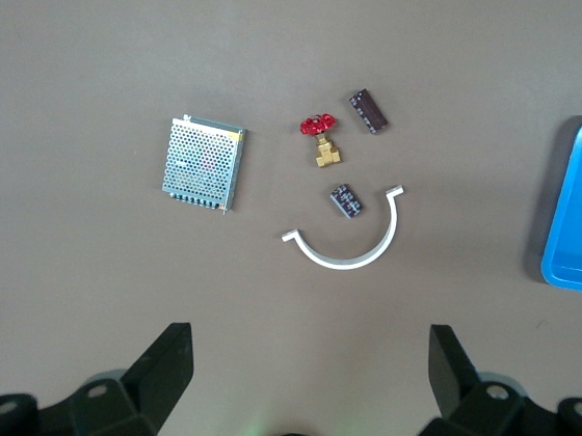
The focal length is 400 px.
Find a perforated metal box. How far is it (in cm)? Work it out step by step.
Location: (204, 154)
Opposite edges: (194, 204), (210, 120)
Size in pixels = sqrt((210 - 194)^2 + (204 - 120)^2) = 86 px
Actual size: about 12.9 cm
Distance from the camera = focal length * actual size / size in pixels = 400 * 12.9 / 86 = 60.0 cm
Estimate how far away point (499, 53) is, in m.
0.583
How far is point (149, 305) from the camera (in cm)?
67.3
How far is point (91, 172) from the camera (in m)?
0.635
